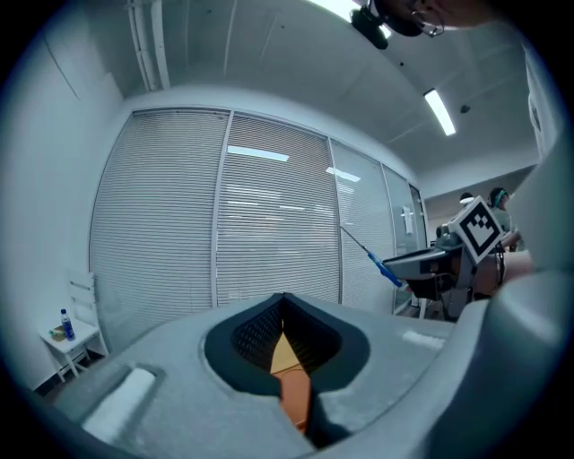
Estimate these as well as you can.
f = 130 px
In camera coordinates, the spot at (262, 160) has a depth of 1101 millimetres.
Of the spot at (370, 151) and the spot at (291, 245), the camera is closer to the spot at (291, 245).
From the viewpoint of this photo, the spot at (235, 247) is 925 millimetres away.
The depth gap between the spot at (269, 139) and the farther spot at (378, 134) is 931 millimetres.
